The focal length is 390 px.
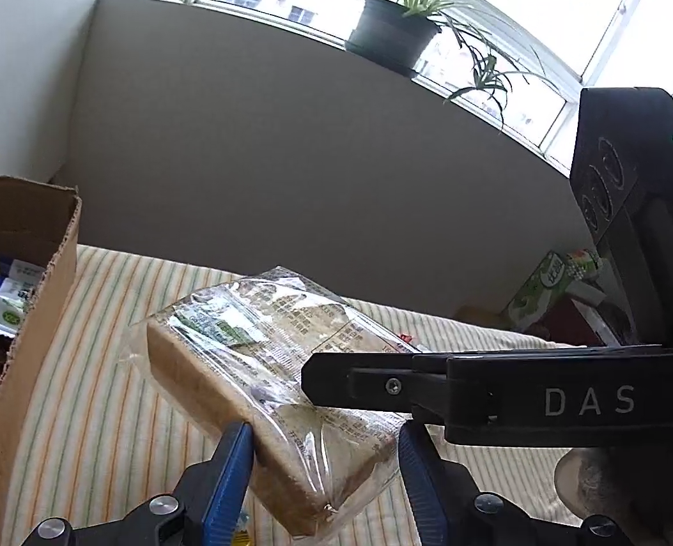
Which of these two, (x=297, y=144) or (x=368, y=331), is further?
(x=297, y=144)

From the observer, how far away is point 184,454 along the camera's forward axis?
0.174 m

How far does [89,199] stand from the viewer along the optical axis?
24.69 inches

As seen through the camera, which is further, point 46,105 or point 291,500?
point 46,105

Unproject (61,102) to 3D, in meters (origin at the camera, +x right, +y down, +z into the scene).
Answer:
(-0.420, -0.286, 0.464)

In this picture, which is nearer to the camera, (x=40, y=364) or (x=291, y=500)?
(x=291, y=500)

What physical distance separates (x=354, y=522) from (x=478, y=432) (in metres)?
0.148

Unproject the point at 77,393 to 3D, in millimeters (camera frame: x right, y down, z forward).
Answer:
(-140, 60, 172)

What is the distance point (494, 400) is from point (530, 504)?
0.814 ft

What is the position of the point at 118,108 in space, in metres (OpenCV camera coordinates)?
(-0.358, -0.290, 0.548)

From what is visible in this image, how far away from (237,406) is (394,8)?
2.167 feet

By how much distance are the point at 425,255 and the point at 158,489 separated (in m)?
0.778

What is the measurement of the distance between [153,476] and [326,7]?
4.715 feet

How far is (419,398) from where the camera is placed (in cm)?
9.8

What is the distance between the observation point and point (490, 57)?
49.1cm

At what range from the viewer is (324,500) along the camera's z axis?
10.1 cm

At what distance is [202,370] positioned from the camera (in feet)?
0.411

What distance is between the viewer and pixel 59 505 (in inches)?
4.79

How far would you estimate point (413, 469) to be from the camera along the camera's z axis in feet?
0.302

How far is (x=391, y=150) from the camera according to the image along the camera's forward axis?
2.302ft

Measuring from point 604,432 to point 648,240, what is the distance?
6.0 centimetres

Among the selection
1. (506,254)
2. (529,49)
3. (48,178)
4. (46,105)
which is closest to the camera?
(46,105)

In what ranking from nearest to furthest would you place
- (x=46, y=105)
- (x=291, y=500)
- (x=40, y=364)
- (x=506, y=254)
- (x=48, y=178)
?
(x=291, y=500) < (x=40, y=364) < (x=46, y=105) < (x=48, y=178) < (x=506, y=254)
